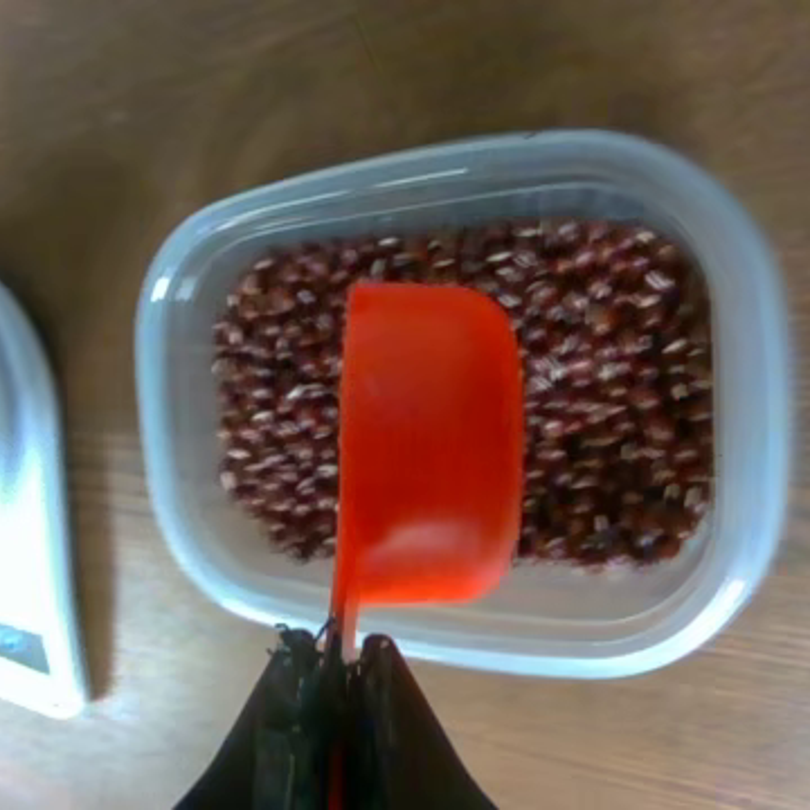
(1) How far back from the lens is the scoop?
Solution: 12.2 cm
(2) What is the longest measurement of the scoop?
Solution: 5.7 cm
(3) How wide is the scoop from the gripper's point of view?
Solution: 3.1 cm
